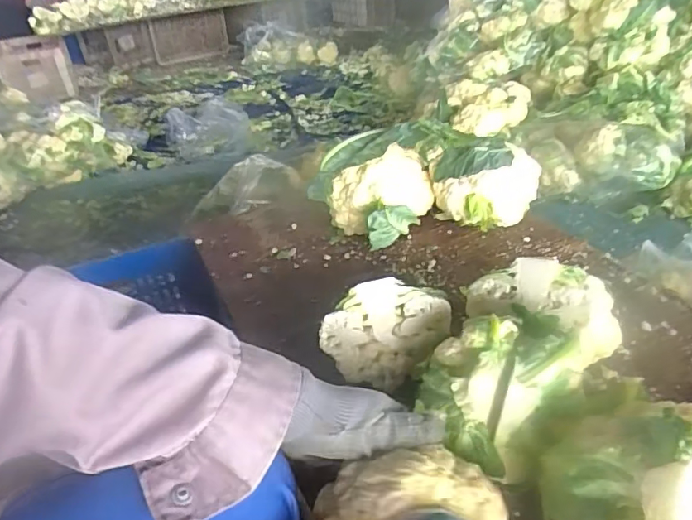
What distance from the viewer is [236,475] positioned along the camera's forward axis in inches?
13.00

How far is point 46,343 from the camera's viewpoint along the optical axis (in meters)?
0.290

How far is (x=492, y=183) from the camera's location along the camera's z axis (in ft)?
2.485

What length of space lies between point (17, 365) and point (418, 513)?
249mm

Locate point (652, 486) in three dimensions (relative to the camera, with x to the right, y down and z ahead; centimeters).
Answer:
(18.7, 13.8, 31.7)

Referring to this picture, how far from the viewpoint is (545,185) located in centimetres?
132.1

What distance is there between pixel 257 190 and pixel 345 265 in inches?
16.44

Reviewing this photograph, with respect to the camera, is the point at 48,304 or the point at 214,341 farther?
the point at 214,341

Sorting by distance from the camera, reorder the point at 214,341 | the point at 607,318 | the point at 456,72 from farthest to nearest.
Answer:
the point at 456,72, the point at 607,318, the point at 214,341

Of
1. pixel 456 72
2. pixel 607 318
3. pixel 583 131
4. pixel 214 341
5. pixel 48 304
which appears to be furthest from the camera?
pixel 456 72

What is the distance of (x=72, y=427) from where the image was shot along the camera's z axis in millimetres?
291

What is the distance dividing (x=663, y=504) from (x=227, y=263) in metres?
0.640

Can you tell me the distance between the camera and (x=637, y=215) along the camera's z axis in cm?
132.8

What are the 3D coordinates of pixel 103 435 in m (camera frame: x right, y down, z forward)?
(-0.136, 0.099, 0.298)

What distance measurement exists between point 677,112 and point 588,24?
0.390 m

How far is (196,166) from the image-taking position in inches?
73.01

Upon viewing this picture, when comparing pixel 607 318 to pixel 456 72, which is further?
pixel 456 72

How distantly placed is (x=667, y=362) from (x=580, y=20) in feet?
4.526

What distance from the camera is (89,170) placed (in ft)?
6.208

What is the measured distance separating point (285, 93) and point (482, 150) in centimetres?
196.0

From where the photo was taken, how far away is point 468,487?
363 mm

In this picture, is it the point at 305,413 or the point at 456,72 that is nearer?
the point at 305,413

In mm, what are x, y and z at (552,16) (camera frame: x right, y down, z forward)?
(665, -784, 1635)
